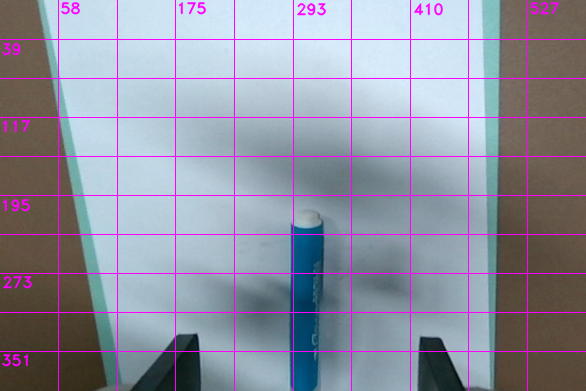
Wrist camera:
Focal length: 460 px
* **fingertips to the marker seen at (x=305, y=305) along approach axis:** 6.9 cm
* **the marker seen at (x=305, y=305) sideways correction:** 0.8 cm to the left
